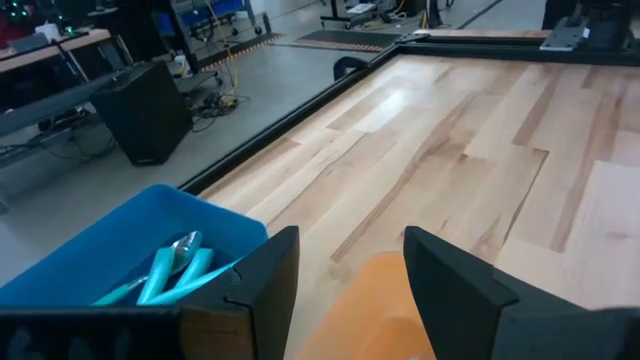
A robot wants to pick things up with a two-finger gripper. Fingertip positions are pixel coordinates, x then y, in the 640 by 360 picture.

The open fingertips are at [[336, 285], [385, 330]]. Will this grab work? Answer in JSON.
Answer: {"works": false, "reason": "slips"}

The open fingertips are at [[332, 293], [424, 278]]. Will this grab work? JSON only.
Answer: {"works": true}

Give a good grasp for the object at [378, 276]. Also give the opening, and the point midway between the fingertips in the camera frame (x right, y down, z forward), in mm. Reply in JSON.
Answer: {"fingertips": [[373, 256], [378, 313]], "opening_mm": 53, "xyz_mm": [43, 80, 261]}

